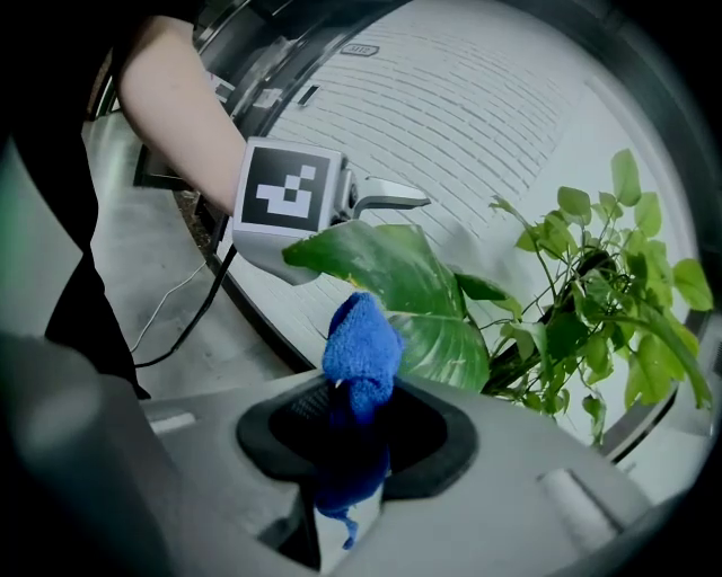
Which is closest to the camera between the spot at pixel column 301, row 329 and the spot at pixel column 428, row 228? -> the spot at pixel column 428, row 228
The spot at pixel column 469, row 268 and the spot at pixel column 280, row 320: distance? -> approximately 1.053 meters
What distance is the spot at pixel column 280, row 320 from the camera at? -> approximately 1.001 meters
